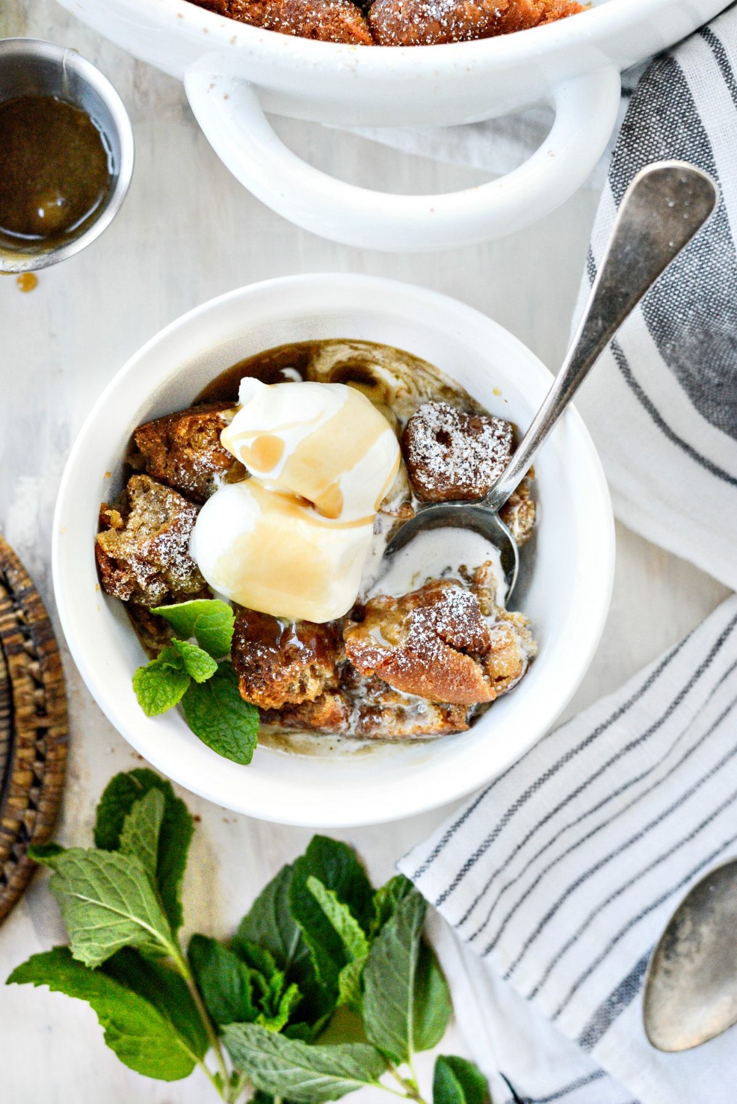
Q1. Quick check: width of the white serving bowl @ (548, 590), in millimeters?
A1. 165

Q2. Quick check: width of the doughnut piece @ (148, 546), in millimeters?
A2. 28

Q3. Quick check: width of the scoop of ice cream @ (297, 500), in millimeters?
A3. 47

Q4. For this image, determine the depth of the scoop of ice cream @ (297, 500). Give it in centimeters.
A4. 44.9

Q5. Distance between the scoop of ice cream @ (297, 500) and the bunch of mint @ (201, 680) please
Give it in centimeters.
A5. 6.1

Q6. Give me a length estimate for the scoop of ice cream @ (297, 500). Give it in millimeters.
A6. 71

